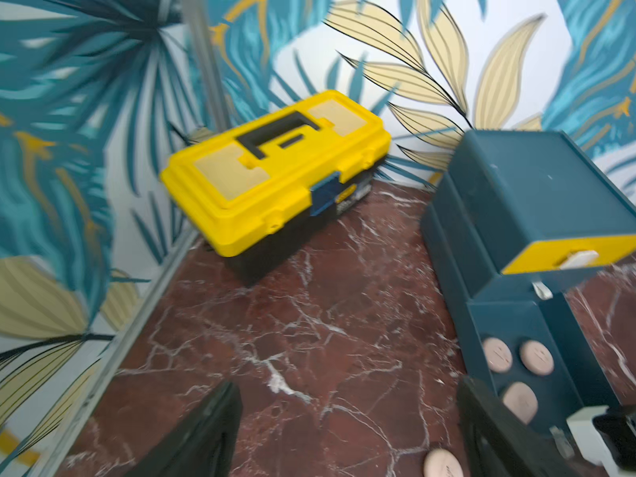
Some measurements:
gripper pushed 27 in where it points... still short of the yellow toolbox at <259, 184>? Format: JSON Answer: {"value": false}
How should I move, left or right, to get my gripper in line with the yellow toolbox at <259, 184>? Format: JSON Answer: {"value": "left"}
